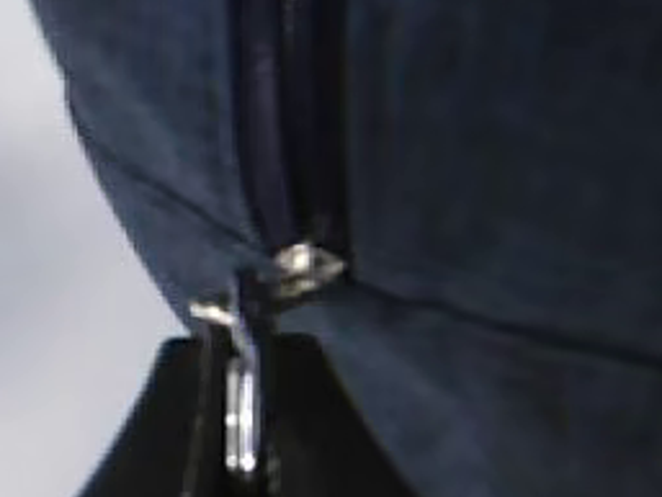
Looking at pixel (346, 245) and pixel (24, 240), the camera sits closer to pixel (346, 245).
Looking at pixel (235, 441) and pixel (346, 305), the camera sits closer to pixel (235, 441).
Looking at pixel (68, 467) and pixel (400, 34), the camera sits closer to pixel (400, 34).
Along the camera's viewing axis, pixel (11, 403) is 23.3 centimeters out.
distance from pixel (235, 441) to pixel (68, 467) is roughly 12.9 centimeters
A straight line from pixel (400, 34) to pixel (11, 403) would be 15.8 centimeters long.
